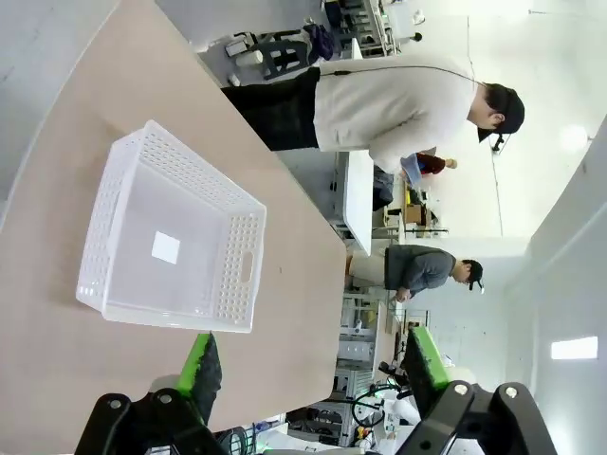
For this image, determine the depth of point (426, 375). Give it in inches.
4.1
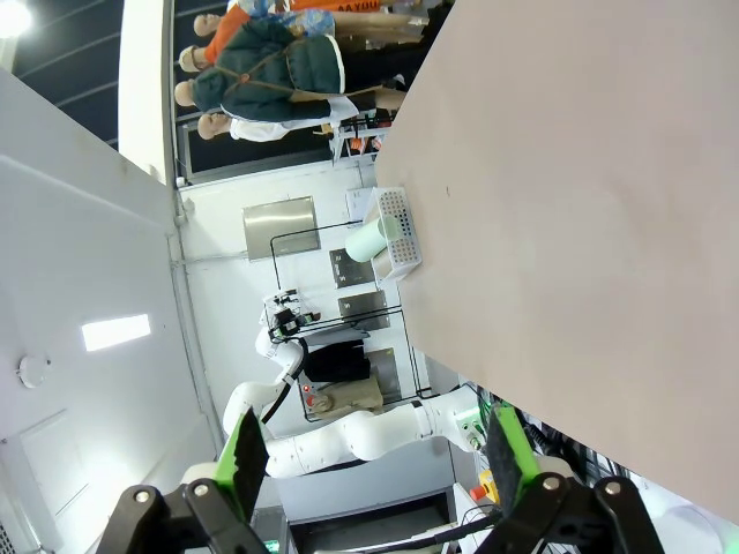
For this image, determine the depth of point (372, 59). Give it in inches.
77.4
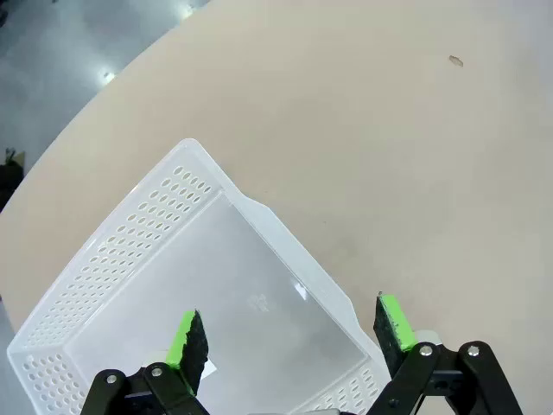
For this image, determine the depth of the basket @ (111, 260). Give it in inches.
8.7
